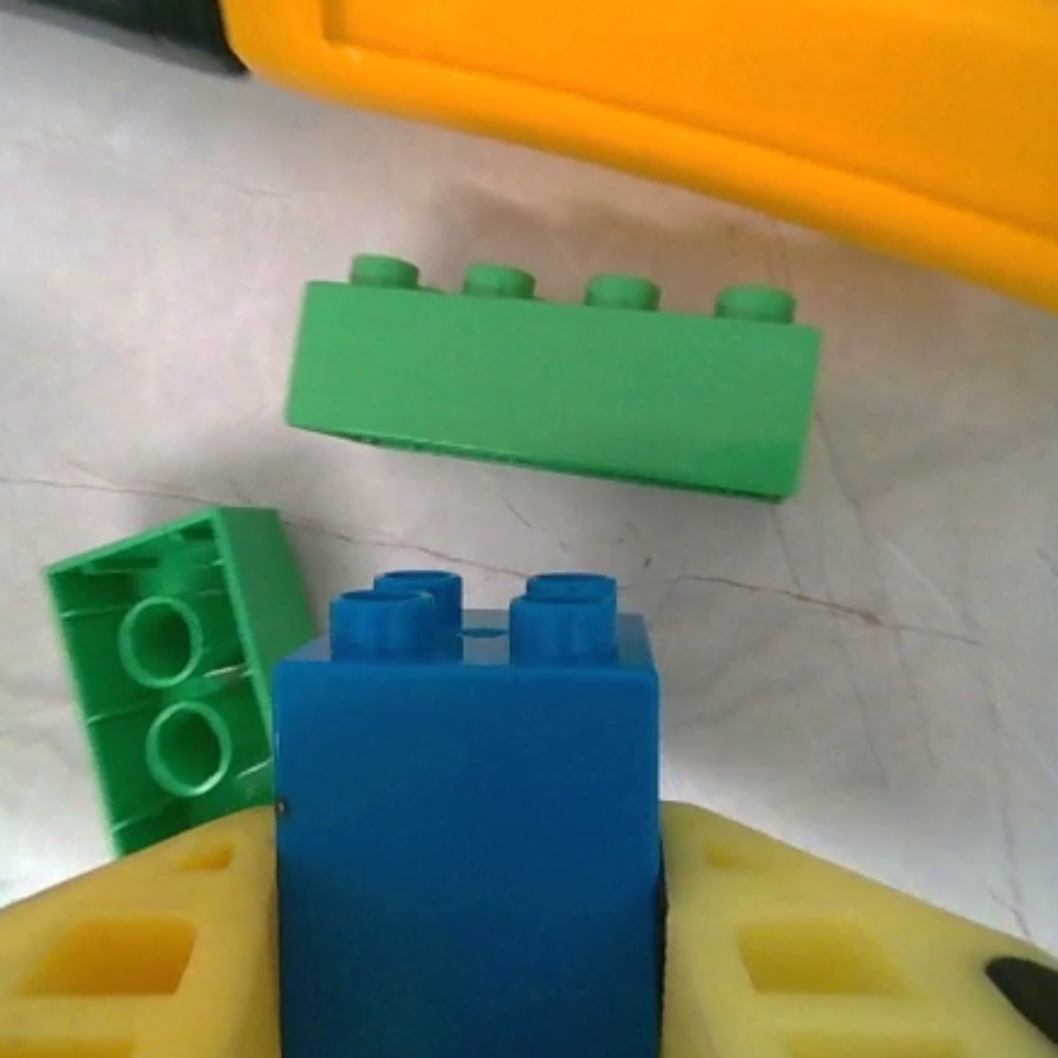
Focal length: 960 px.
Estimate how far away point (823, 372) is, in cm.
13.4
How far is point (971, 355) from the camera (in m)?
0.129
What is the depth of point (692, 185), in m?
0.112
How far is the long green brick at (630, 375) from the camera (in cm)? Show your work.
Real size ≈ 6.3 cm
Endpoints: (299, 332), (812, 399)
Apparent size = √((812 - 299)² + (399 - 332)²) = 517 px
Depth = focal length × real size / apparent size = 960 × 6.3 / 517 = 11.7 cm
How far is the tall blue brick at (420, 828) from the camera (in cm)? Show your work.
Real size ≈ 3.0 cm
Endpoints: (277, 831), (656, 825)
Apparent size = √((656 - 277)² + (831 - 825)²) = 379 px
Depth = focal length × real size / apparent size = 960 × 3.0 / 379 = 7.6 cm
